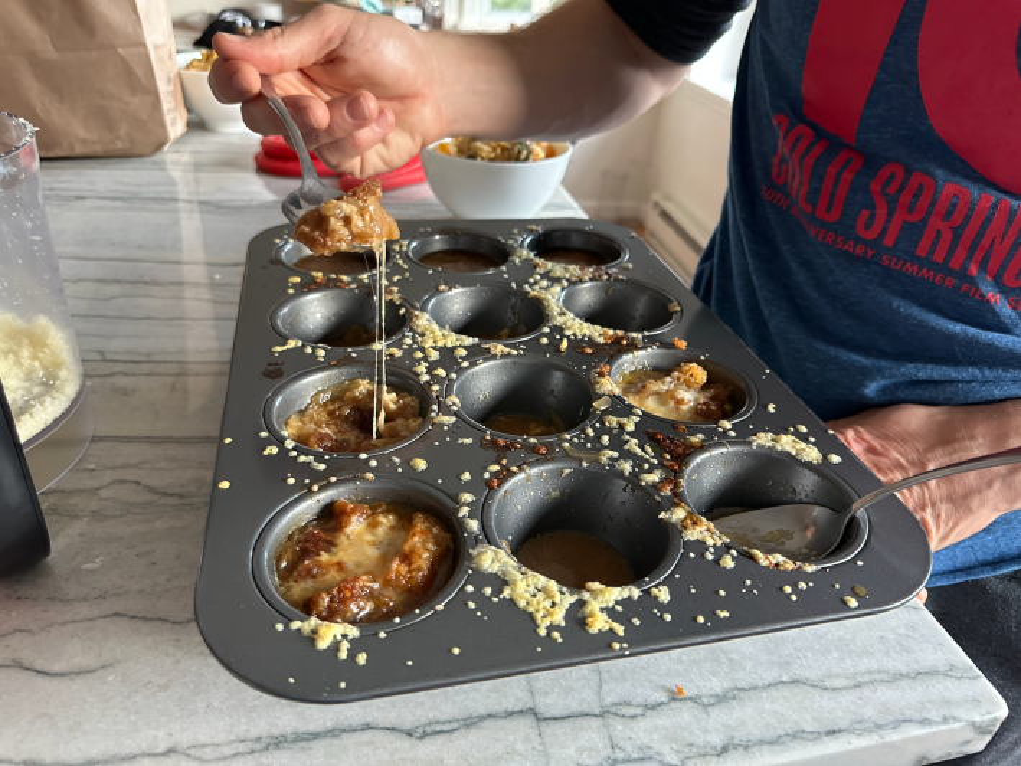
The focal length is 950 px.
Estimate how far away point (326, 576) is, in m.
0.343
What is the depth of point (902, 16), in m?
0.433
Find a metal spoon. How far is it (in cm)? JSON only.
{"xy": [308, 173], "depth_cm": 47.8}
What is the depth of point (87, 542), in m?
0.348
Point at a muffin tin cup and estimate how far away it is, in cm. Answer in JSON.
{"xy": [362, 496], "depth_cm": 36.6}
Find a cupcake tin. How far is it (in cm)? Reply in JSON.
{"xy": [536, 478], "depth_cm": 37.9}
